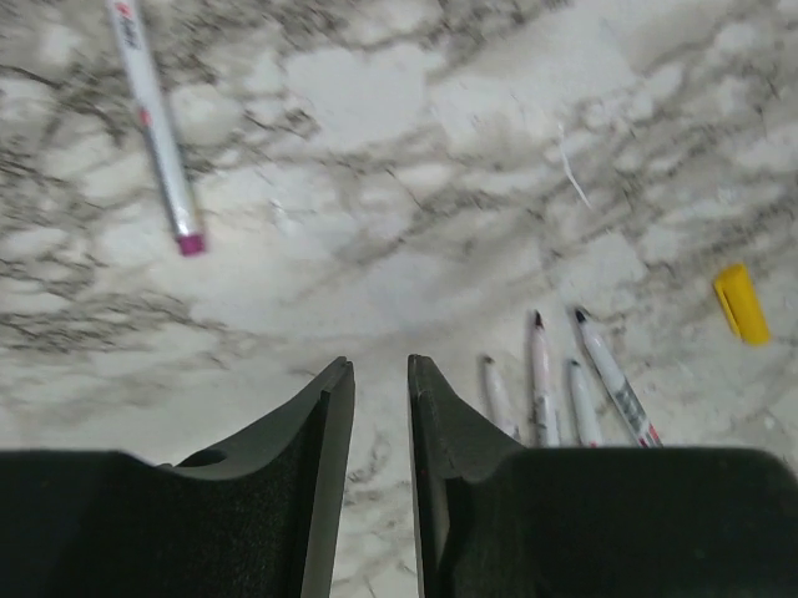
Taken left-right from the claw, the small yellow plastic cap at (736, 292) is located 17 cm right.
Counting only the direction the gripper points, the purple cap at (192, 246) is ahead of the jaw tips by 5 cm.
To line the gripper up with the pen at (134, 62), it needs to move 9 cm left.
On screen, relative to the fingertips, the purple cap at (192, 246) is higher.
